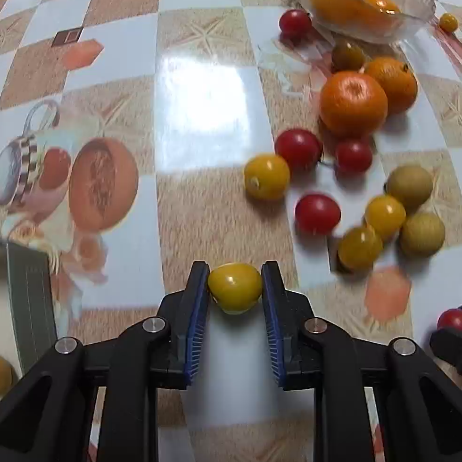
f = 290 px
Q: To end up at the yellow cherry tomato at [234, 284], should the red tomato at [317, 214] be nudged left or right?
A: Left
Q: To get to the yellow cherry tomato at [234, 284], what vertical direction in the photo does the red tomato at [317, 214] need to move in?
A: Down
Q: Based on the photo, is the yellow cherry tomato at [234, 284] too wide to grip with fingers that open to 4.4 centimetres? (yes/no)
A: No
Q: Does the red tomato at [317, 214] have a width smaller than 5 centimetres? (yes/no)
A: Yes
